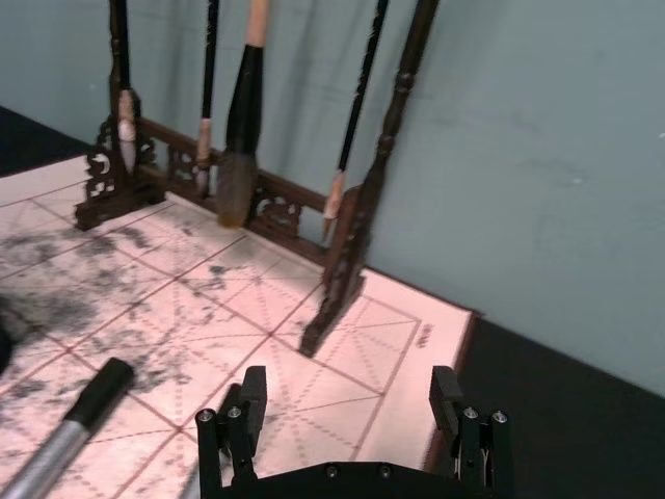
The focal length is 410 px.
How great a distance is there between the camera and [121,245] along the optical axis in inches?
14.98

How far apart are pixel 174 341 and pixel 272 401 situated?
88 millimetres

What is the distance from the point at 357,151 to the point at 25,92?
501 mm

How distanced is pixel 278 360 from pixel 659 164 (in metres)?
0.33

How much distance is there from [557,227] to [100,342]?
1.240 ft

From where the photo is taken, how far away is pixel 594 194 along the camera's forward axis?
33.4cm

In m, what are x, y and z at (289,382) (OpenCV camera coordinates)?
(-0.029, 0.095, 0.294)

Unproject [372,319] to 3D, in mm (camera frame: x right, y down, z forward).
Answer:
(38, 62, 367)

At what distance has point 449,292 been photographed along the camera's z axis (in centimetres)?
42.4

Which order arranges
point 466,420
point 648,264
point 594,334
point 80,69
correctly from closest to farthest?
point 466,420
point 648,264
point 594,334
point 80,69

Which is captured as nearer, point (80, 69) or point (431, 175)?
point (431, 175)

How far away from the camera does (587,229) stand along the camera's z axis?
1.138 ft

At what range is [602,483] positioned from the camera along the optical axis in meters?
0.27

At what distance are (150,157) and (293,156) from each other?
14.9 centimetres

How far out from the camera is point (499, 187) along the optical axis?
36.3 centimetres

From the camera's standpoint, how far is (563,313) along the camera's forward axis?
384 millimetres

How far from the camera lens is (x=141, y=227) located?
0.41m

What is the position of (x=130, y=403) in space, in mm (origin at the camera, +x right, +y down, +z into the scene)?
(-126, 97, 255)

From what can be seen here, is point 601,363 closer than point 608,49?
No

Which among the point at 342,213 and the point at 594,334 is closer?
the point at 342,213

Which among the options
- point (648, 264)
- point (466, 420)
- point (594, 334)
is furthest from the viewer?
point (594, 334)

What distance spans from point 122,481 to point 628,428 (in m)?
0.36

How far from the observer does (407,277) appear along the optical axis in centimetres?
43.5
